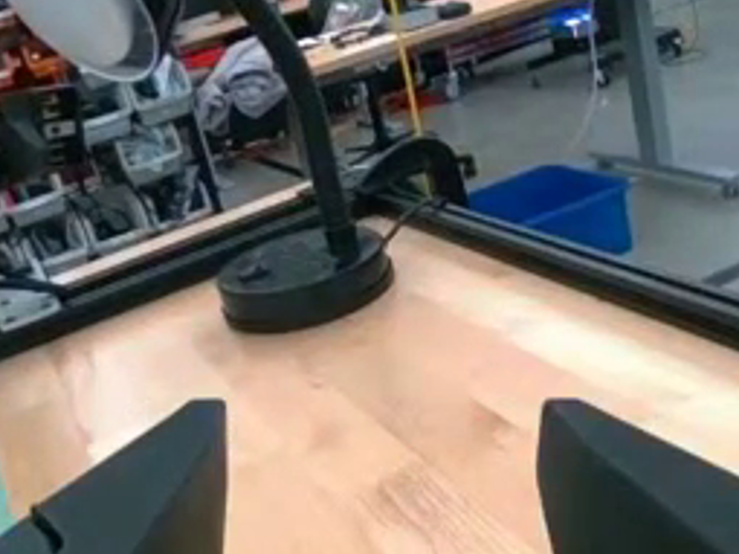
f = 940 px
Could you figure out which of the surface at 540,218 and the surface at 279,393 is farther away?
[A] the surface at 279,393
[B] the surface at 540,218
Answer: [B] the surface at 540,218
Could you figure out which of the surface at 554,47 and the surface at 186,187 is farther away?
[A] the surface at 186,187
[B] the surface at 554,47
Answer: [B] the surface at 554,47
Could you figure out which of the surface at 241,517 and the surface at 691,13 is farther away?
[A] the surface at 241,517
[B] the surface at 691,13
Answer: [B] the surface at 691,13
Is the camera more than 500 centimetres away from the surface at 644,97?
[A] No
[B] Yes
Answer: [A] No
Let me check the distance from the surface at 691,13 to the surface at 644,97.
[A] 127 centimetres
[B] 242 centimetres
Answer: [B] 242 centimetres
